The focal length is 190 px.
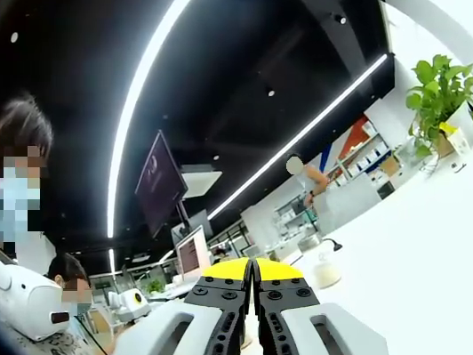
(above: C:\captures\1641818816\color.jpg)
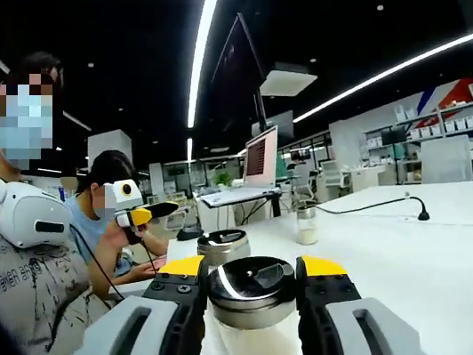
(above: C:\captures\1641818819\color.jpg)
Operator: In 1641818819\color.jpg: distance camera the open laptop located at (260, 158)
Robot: about 0.83 meters
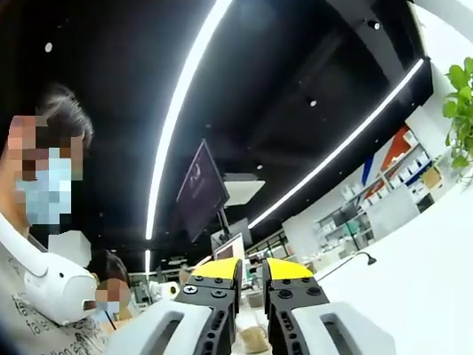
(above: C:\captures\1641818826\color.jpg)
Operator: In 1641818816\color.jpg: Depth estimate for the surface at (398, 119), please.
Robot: about 3.30 meters
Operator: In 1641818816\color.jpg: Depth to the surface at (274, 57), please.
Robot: about 2.27 meters
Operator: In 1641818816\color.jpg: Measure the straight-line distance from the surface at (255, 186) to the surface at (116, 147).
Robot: about 3.85 meters
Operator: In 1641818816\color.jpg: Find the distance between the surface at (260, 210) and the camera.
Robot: about 5.49 meters
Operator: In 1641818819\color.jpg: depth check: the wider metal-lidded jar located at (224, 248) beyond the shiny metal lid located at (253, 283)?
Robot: yes
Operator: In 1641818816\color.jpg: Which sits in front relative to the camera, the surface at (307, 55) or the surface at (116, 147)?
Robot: the surface at (116, 147)
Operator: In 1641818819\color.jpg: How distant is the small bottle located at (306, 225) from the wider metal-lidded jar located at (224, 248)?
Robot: about 0.29 meters
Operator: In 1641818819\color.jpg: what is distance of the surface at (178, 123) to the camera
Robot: about 5.01 meters
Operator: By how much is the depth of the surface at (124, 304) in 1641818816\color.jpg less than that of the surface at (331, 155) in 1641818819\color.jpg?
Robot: 4.51 meters
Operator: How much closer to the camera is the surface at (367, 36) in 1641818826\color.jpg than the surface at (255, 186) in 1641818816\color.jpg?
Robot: 3.49 meters
